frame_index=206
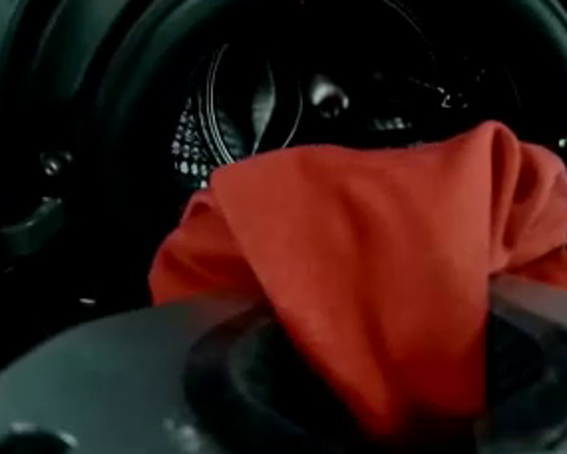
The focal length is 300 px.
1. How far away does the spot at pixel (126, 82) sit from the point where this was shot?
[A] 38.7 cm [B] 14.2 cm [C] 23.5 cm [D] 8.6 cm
[B]
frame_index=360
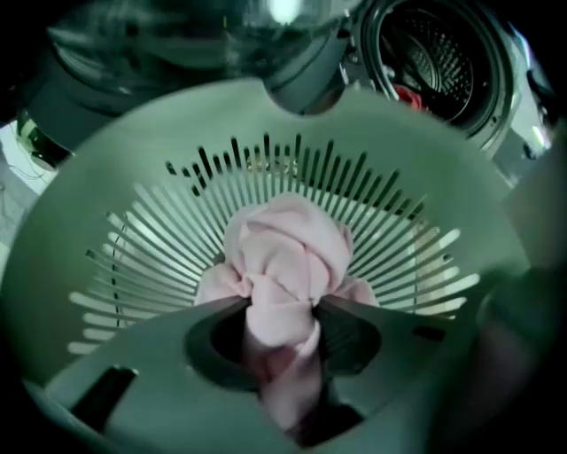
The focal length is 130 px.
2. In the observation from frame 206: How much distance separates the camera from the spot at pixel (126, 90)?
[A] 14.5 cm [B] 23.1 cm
[A]
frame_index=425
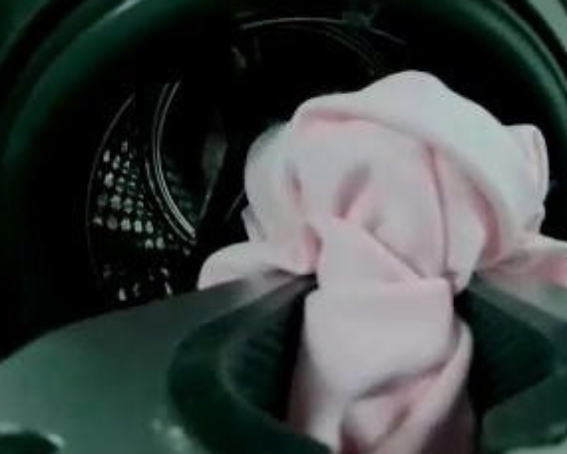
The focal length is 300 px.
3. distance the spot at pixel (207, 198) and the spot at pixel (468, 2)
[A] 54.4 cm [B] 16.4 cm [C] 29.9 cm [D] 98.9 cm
[A]
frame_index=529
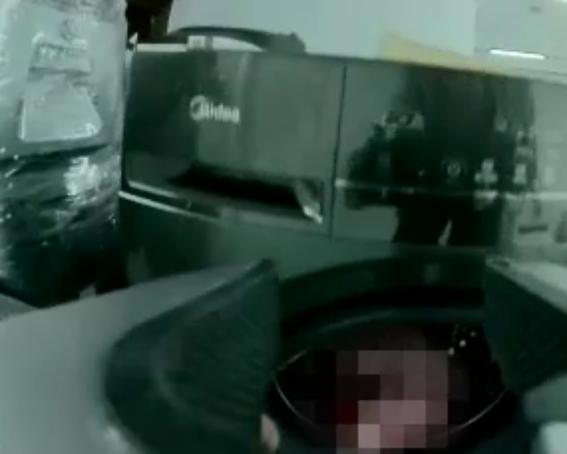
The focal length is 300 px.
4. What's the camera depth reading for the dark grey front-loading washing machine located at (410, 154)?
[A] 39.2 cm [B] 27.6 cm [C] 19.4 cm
[C]
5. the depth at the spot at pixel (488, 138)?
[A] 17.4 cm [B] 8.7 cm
[A]
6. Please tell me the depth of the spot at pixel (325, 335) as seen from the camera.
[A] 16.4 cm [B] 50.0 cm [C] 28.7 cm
[C]
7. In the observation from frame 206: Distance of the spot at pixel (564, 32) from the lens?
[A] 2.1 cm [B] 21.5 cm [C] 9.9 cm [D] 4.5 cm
[C]
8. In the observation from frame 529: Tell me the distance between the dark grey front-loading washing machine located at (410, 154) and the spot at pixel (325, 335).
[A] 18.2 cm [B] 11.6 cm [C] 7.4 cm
[A]
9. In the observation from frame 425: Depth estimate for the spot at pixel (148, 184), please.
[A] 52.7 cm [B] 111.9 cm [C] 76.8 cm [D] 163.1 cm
[A]
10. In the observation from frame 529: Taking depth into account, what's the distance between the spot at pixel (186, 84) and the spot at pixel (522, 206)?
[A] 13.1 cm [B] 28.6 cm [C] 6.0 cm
[B]
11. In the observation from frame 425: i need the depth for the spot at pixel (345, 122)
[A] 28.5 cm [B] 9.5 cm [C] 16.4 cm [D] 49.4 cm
[B]
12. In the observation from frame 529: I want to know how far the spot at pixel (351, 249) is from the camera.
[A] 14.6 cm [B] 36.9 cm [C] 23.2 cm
[C]
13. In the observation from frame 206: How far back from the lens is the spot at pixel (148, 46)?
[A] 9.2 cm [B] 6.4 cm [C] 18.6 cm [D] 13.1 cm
[D]
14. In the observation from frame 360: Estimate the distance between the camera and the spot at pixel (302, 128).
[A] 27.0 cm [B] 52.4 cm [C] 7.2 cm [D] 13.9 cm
[D]
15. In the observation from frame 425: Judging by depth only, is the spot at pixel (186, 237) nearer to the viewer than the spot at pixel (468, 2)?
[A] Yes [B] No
[B]
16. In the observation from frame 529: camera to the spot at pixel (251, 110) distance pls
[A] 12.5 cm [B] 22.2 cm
[B]
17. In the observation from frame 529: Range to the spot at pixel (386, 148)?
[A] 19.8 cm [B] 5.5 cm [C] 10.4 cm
[A]
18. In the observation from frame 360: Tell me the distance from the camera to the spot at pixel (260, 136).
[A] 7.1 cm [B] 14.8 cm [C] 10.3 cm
[B]
